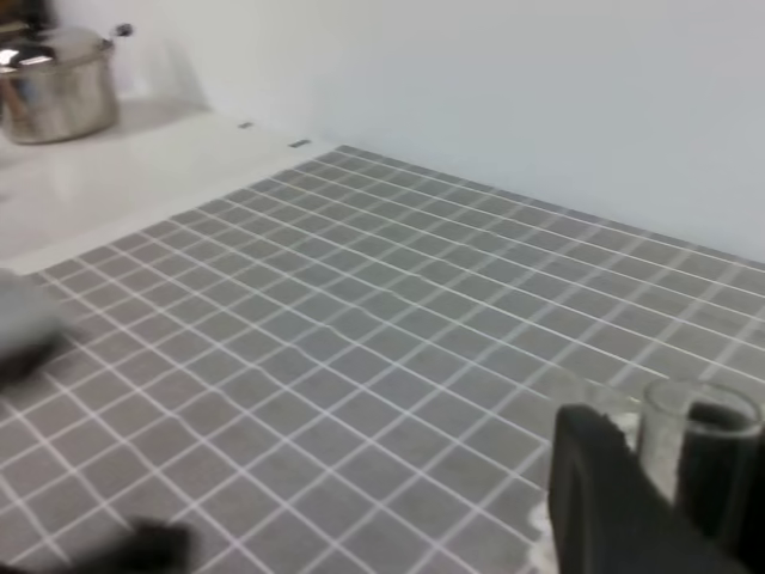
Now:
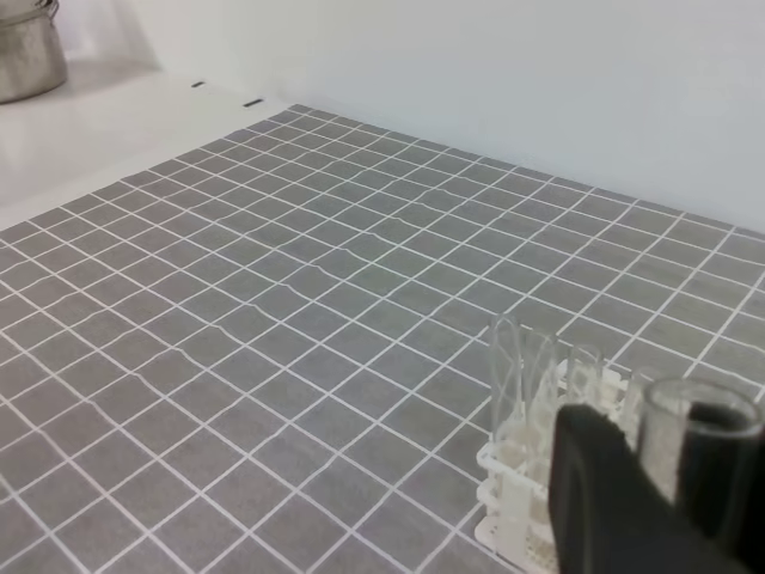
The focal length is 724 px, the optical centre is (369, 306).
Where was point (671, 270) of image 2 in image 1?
[731, 318]
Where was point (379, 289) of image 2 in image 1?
[423, 332]
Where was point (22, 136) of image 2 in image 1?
[74, 175]
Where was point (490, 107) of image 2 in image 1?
[538, 147]
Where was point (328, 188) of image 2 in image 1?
[372, 228]
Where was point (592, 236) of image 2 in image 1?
[646, 280]
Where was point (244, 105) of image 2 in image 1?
[290, 146]
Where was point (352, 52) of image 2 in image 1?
[398, 93]
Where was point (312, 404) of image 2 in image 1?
[353, 452]
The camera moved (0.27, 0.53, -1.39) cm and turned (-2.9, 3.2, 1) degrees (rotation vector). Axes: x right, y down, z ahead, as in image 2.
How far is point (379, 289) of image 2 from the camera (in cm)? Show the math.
Same point in image 1: (423, 332)
Lens distortion: small
Corrected for the turn = (423, 332) rotated by (2.9, -3.2, -1) degrees = (383, 295)
Parallax in y = 295 - 289 = 6 px, too small to triangulate
Depth ≈ 63.3 cm
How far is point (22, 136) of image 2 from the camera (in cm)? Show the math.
Same point in image 1: (74, 175)
Lens distortion: small
Corrected for the turn = (74, 175) rotated by (2.9, -3.2, -1) degrees = (20, 139)
Parallax in y = 139 - 136 = 3 px, too small to triangulate
Depth ≈ 100.4 cm
